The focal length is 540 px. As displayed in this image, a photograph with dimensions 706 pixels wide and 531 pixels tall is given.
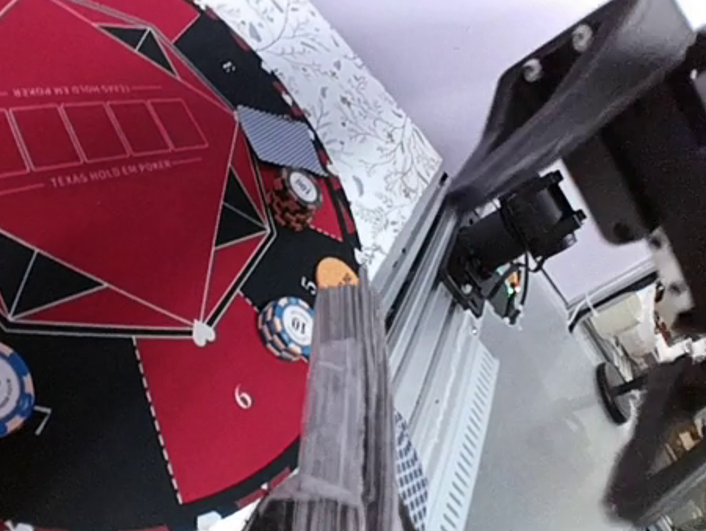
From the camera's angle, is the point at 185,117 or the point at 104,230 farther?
the point at 185,117

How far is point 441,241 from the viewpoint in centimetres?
60.5

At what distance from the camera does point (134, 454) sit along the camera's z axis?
0.748 ft

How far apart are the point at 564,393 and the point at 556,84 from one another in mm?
606

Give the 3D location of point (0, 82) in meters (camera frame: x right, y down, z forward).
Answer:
(-0.210, -0.108, 0.258)

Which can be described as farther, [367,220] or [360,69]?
[360,69]

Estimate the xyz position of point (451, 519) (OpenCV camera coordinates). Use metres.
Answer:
(0.075, 0.192, 0.372)

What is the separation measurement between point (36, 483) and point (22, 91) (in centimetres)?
22.5

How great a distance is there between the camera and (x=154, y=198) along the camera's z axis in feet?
1.03

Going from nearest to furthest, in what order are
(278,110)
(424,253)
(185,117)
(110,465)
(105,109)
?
(110,465)
(105,109)
(185,117)
(278,110)
(424,253)

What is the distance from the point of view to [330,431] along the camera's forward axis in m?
0.09

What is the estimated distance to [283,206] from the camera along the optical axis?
39.2 cm

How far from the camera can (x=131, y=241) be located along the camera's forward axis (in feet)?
0.94

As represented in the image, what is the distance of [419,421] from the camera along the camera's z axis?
0.41 m

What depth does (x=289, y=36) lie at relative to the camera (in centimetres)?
58.2

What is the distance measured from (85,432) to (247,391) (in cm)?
10.3

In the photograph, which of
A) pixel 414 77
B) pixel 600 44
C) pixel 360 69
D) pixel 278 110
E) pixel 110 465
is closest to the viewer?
pixel 600 44

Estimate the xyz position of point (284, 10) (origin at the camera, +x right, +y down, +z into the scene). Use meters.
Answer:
(-0.084, -0.320, 0.616)

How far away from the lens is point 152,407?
0.816ft

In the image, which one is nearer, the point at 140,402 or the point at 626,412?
the point at 140,402

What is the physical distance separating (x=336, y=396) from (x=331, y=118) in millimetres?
491

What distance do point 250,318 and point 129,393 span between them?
0.10 metres

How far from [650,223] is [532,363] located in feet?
1.64
